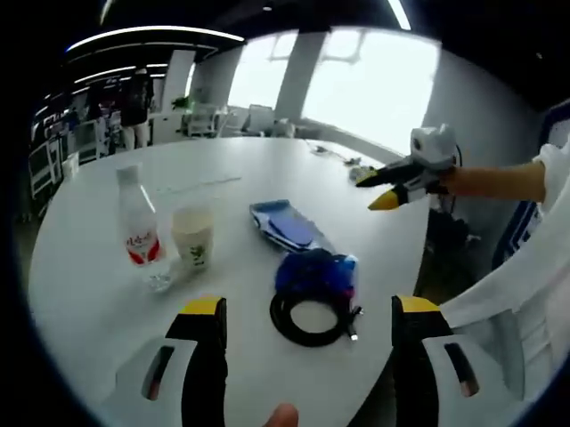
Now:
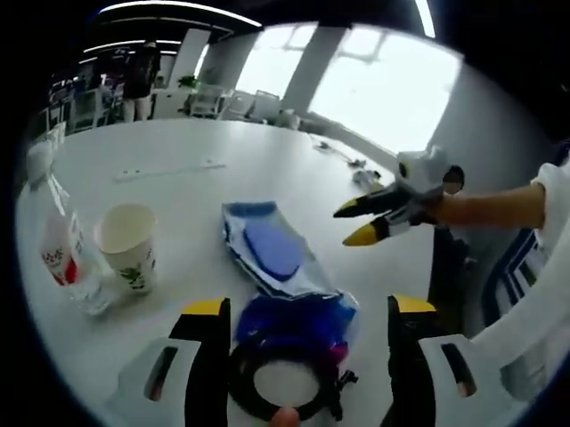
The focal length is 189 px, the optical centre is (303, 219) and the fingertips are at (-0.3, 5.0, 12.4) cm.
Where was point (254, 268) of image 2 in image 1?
[283, 240]
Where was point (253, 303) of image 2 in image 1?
[285, 261]
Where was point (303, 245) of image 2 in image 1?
[313, 226]
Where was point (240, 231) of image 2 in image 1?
[267, 221]
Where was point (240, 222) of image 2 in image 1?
[265, 216]
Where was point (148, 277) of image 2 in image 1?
[208, 254]
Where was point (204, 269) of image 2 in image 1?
[243, 250]
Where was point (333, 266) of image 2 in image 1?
[338, 239]
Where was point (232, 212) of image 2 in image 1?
[257, 209]
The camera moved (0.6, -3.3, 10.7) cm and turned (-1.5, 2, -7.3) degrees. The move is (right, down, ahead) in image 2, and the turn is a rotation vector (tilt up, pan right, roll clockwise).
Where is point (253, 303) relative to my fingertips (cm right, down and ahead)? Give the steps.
Same point in image 1: (285, 261)
Lens distortion: too large to triangulate
Depth by eye: about 16.9 cm
Right of the camera: about -4.9 cm
Down from the camera: about 8.4 cm
Offset = (right, down, depth) - fingertips = (-4.9, 8.4, 16.9) - (-0.3, 5.0, 12.4) = (-4.6, 3.4, 4.5) cm
Would closing now pinch that exact spot? no
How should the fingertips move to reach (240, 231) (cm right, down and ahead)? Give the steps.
Same point in image 1: (267, 221)
Lens distortion: too large to triangulate
Depth by eye: about 26.5 cm
Right of the camera: about -9.1 cm
Down from the camera: about 1.8 cm
Offset = (right, down, depth) - fingertips = (-9.1, 1.8, 26.5) - (-0.3, 5.0, 12.4) = (-8.8, -3.2, 14.1) cm
Would closing now pinch that exact spot? no
